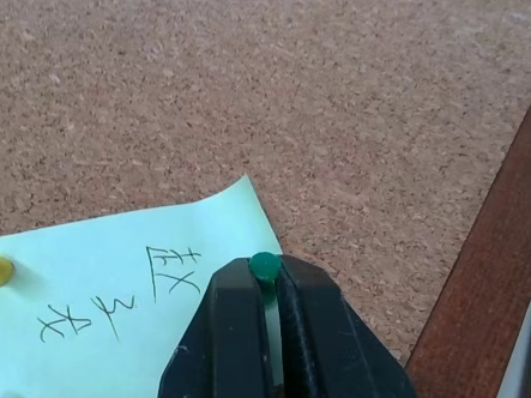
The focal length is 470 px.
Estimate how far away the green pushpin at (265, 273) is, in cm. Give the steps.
Real size: about 1.1 cm
Endpoints: (265, 252), (265, 302)
Apparent size = 302 - 252 = 50 px
Distance = focal length * real size / apparent size = 470 * 1.1 / 50 = 10.3 cm
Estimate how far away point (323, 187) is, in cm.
12.9
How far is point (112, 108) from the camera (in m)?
0.14
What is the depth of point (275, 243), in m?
0.12
